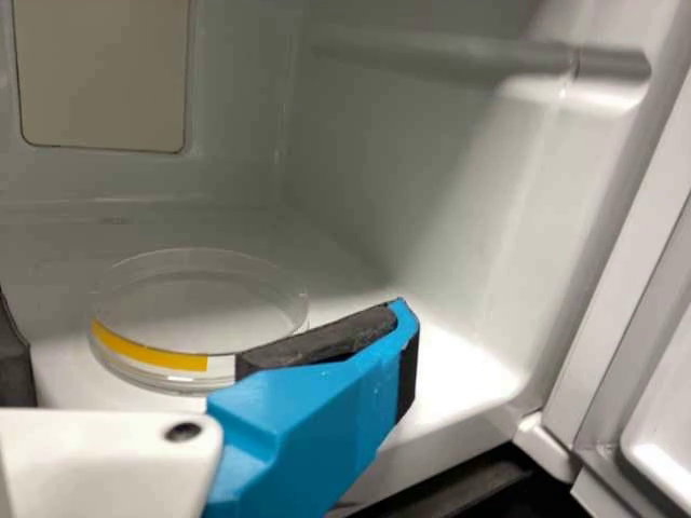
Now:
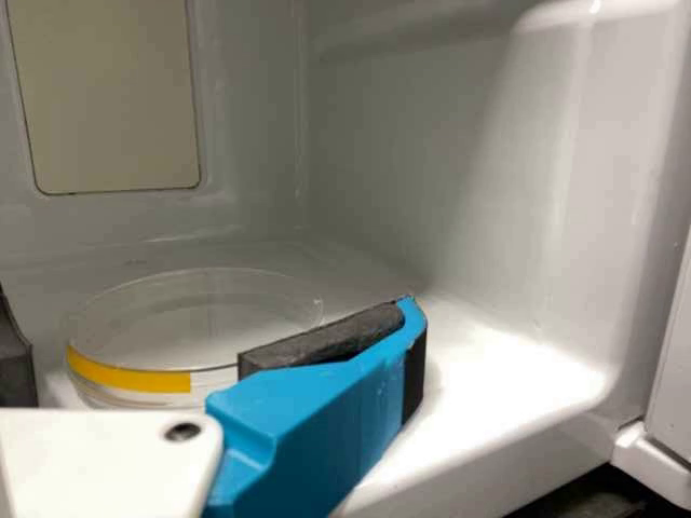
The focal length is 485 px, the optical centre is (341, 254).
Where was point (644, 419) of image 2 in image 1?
[542, 410]
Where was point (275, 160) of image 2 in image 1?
[258, 136]
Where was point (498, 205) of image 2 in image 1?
[459, 229]
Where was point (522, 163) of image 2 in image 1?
[484, 201]
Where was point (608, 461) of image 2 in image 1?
[510, 440]
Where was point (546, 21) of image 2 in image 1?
[524, 93]
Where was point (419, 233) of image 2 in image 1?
[386, 234]
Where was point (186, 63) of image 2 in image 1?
[186, 32]
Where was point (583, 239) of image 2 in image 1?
[522, 273]
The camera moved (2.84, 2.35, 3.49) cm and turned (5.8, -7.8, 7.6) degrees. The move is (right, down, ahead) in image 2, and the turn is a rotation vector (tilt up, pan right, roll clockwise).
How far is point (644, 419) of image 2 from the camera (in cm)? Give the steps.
Same point in image 1: (542, 410)
Lens distortion: small
Without the rotation = (542, 410) rotated by (-5.8, 7.8, -7.6) degrees = (659, 444)
Shift in y = 444 - 419 = 25 px
Pixels from centre = 444 - 254 = 190 px
Depth = (focal length * move down - pixels from centre * move ahead) / shift = (485 * 2.35 - 190 * 3.49) / 25 = (1139.75 - 663.1) / 25 = 476.65 / 25 = 19.1 cm
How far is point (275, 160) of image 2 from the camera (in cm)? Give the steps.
Same point in image 1: (258, 136)
Lens distortion: small
Without the rotation = (258, 136) rotated by (-5.8, 7.8, -7.6) degrees = (314, 195)
Shift in x = 314 - 275 = 39 px
Pixels from centre = 314 - 341 = -27 px
Depth = (focal length * move right - pixels from centre * move ahead) / shift = (485 * 2.84 - (-27) * 3.49) / 39 = (1377.4 - (-94.23)) / 39 = 1471.63 / 39 = 37.7 cm
